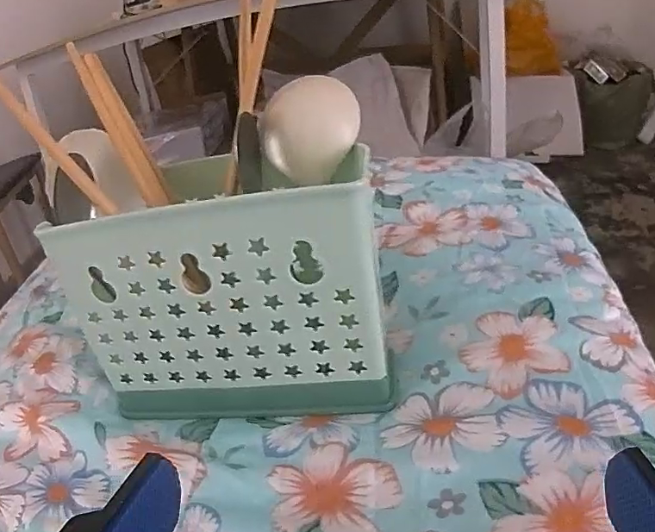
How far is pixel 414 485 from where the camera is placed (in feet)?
0.797

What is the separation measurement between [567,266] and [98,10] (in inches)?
96.05

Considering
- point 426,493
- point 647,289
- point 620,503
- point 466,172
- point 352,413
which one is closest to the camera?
point 620,503

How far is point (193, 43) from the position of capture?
1752mm

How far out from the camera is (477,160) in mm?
538

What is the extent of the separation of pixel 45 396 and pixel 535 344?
1.100ft

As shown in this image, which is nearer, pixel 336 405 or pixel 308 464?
pixel 308 464

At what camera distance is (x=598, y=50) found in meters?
1.816

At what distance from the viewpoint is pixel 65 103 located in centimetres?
195.7

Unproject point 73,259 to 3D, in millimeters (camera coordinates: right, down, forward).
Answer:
(-138, -6, 264)

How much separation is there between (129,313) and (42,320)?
19.8 cm

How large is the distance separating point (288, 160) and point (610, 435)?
221 millimetres

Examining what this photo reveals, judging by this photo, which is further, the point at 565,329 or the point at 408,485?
the point at 565,329

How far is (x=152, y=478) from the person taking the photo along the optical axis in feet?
0.320

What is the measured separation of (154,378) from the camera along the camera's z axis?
0.307 m

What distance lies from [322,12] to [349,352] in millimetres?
1975

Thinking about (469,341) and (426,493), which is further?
(469,341)

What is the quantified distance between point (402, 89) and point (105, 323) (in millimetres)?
1386

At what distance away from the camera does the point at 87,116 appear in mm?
2105

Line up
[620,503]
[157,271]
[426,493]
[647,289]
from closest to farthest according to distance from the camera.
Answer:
[620,503] < [426,493] < [157,271] < [647,289]

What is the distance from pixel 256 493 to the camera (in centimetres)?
25.3

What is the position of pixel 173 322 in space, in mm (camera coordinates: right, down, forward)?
(-85, 30, 282)

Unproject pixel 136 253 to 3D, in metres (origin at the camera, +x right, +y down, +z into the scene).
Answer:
(-0.097, -0.007, 0.258)
